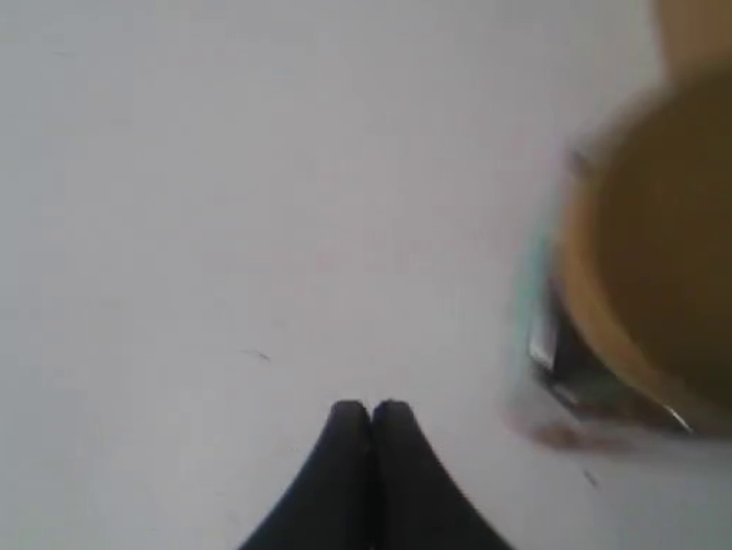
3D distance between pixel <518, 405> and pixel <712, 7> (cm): 17.9
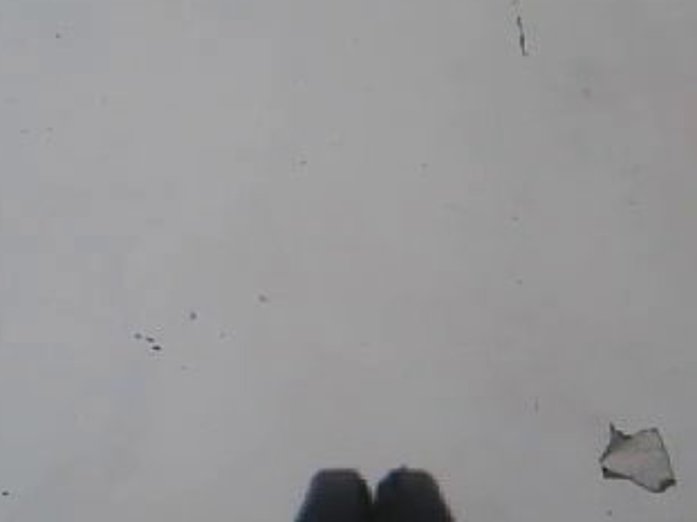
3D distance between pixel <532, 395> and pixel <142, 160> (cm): 15.2
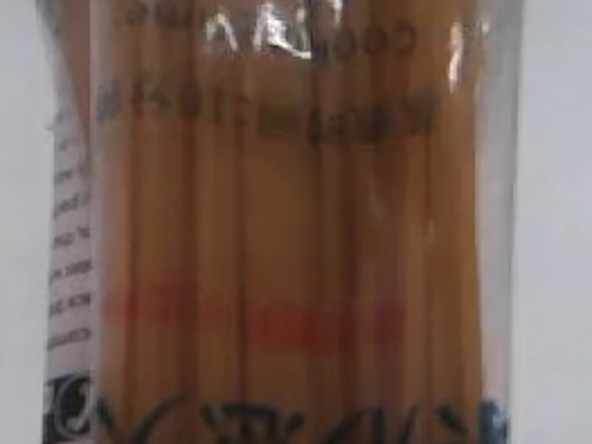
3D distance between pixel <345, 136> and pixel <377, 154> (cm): 0.3
